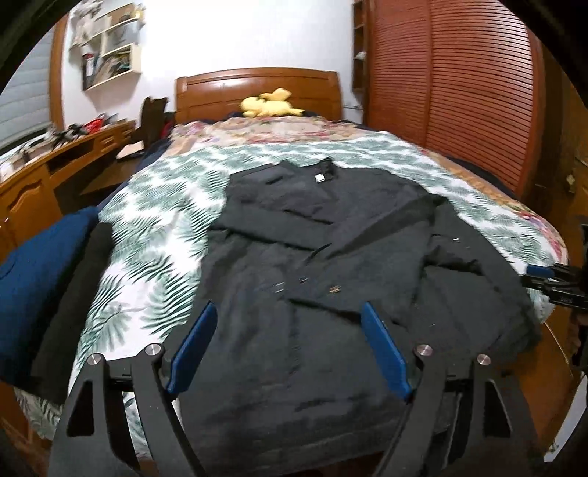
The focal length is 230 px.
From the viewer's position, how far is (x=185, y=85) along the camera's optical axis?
50.44 inches

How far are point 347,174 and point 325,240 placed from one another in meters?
0.326

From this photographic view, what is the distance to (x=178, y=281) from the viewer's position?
10.11 inches

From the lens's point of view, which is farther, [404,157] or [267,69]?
[267,69]

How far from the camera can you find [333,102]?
5.163 feet

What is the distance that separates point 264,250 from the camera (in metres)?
0.304

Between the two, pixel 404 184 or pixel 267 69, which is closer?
pixel 404 184

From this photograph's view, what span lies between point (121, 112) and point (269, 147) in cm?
158.3

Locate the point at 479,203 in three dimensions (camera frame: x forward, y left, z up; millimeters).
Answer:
(475, -547, 128)

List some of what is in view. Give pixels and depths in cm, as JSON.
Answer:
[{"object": "yellow plush toy", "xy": [268, 104], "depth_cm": 137.0}, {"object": "black jacket", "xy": [294, 264], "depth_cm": 28.0}, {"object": "leaf-print bedspread", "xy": [162, 205], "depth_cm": 43.1}, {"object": "wooden headboard", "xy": [257, 87], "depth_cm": 140.3}]

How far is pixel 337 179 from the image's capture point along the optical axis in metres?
0.540

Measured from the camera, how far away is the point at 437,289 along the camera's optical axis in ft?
0.790

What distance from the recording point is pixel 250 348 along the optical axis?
176mm

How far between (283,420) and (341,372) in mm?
62

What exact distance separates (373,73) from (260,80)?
0.854 meters

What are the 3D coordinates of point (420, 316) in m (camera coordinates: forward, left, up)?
(0.211, -0.142, -0.076)

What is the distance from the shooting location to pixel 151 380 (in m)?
0.055
